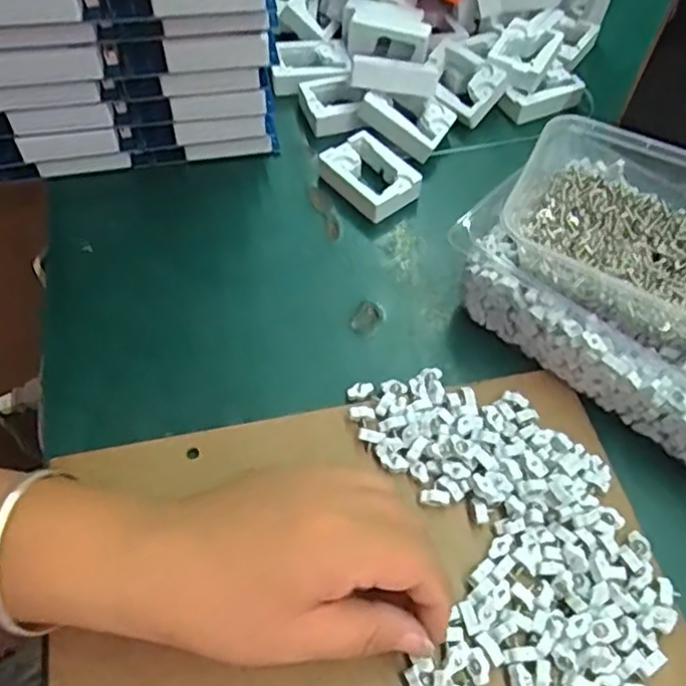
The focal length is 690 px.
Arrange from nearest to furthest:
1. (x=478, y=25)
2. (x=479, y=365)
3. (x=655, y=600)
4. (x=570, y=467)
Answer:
(x=655, y=600) < (x=570, y=467) < (x=479, y=365) < (x=478, y=25)

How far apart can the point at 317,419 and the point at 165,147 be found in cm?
20.9

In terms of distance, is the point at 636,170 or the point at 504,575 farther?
the point at 636,170

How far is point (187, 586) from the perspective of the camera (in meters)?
0.231

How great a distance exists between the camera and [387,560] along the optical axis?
0.802 ft

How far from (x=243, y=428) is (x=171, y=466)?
0.128ft

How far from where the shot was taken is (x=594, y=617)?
286 mm

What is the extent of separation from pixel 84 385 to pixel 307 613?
182 millimetres

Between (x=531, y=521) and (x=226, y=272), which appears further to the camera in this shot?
(x=226, y=272)

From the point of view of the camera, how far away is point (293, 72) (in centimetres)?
49.3

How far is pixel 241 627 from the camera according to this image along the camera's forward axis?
0.236m

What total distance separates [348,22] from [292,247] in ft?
0.632

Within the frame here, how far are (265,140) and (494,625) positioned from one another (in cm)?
31.4

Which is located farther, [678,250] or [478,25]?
[478,25]

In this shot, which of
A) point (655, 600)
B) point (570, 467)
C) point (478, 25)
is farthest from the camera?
point (478, 25)

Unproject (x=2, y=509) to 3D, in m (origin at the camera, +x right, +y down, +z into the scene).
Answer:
(-0.124, 0.061, 0.250)

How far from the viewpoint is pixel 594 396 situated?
35.6 centimetres

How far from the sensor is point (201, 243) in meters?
0.414

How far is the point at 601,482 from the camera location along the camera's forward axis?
32.7 centimetres

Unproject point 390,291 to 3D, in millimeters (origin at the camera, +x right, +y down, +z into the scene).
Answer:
(27, -29, 394)

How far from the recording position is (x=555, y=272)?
1.103ft

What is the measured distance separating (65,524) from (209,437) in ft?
0.329

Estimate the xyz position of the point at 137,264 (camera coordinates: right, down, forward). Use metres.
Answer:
(-0.121, -0.046, 0.404)
